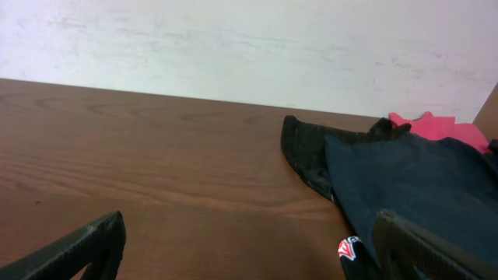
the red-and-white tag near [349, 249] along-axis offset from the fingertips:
13.4 cm
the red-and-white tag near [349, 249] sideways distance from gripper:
right by 11.5 cm
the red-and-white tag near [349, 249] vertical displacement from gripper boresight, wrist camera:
down by 15.9 cm
